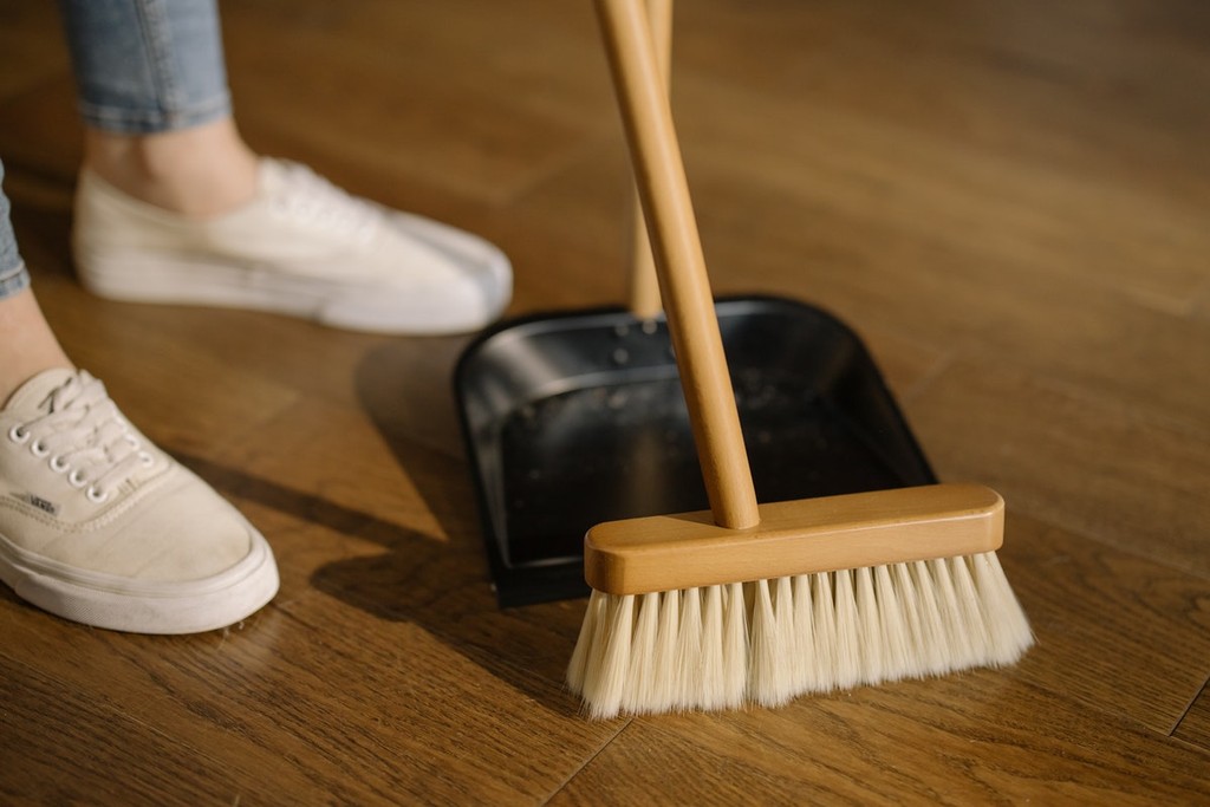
**Question:** Is the camera closer to the shoe sole at (299,290) than to the broom bristle at (793,636)?
**Answer:** no

**Question:** What's nearer the camera in this picture, the canvas sneaker at (291,255) or the point at (209,633)?
**Answer:** the point at (209,633)

**Question:** Give me the depth of the black dustpan at (637,436).
**Answer:** 46.7 inches

